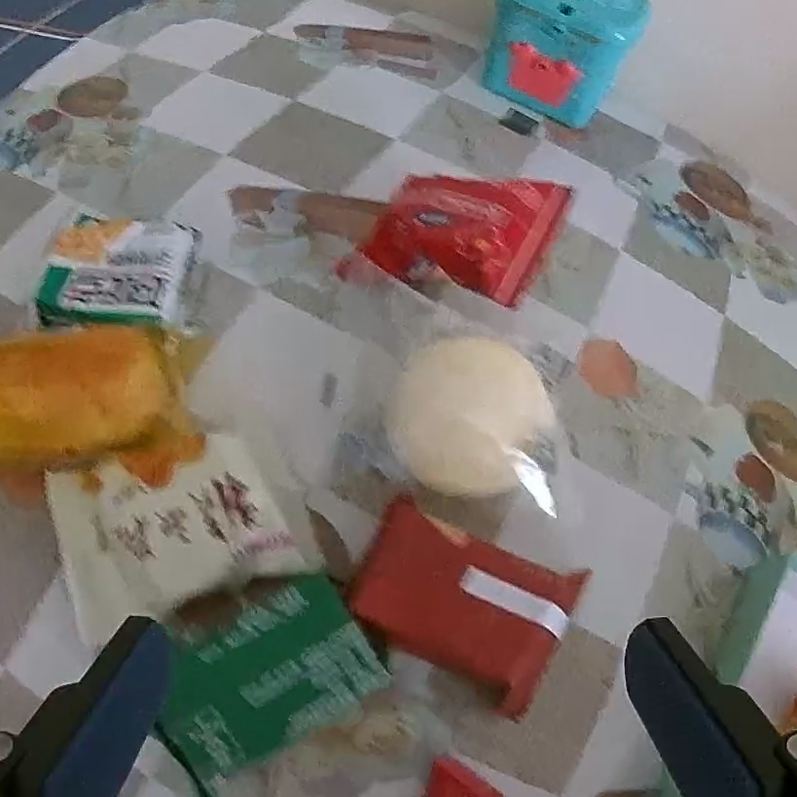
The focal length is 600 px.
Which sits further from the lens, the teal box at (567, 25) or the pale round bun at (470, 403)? Of the pale round bun at (470, 403) and the teal box at (567, 25), the one sitting further away is the teal box.
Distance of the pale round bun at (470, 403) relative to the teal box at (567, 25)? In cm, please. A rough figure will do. The vector from the teal box at (567, 25) to the pale round bun at (470, 403) has a length of 23 cm.
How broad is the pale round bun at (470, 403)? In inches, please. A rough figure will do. The estimated width of the pale round bun at (470, 403) is 2 in.
